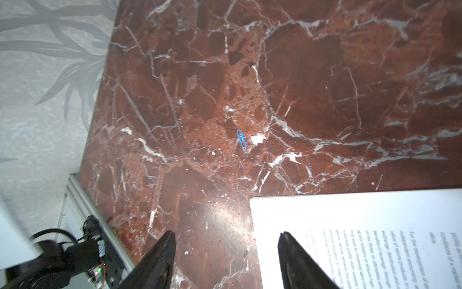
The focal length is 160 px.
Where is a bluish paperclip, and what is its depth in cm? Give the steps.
Pixel: (241, 137)
Opposite edges: (238, 129), (245, 148)
Size in pixels = √((245 − 238)² + (148 − 129)²) = 20 px
Actual size ≈ 2.9 cm
Distance from the camera = focal length × actual size / size in pixels = 160 × 2.9 / 20 = 23.2 cm
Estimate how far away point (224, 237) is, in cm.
24.9
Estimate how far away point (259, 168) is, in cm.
22.8
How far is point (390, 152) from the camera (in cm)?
16.1
